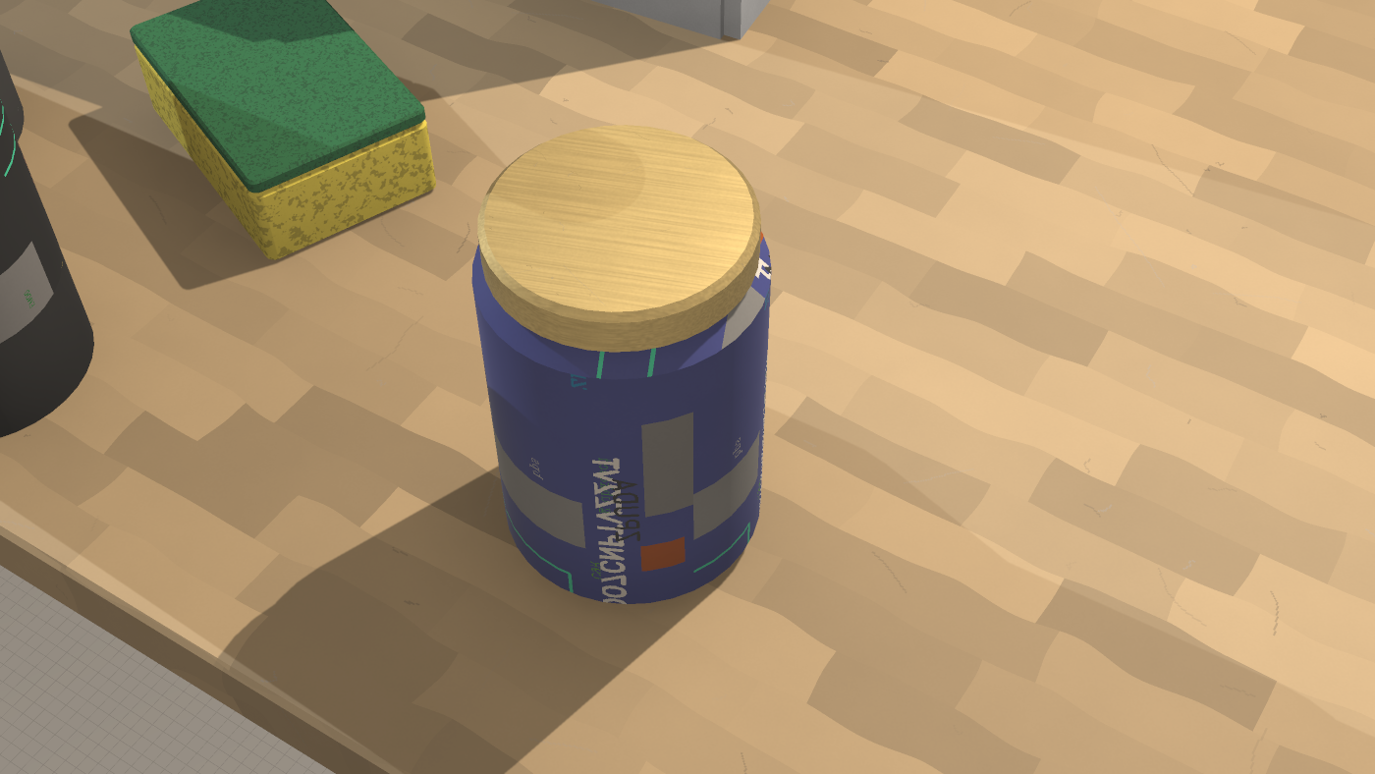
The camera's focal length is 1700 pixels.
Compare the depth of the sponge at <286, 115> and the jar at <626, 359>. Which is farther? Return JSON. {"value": "sponge"}
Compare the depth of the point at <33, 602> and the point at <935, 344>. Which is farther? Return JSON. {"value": "point at <33, 602>"}
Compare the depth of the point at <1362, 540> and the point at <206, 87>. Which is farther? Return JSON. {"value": "point at <206, 87>"}
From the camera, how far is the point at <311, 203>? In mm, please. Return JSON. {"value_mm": 618}
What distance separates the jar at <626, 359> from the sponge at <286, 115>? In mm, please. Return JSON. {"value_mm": 240}
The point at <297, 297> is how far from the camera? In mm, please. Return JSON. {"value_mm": 616}
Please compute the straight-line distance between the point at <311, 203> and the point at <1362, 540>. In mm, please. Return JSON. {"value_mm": 379}
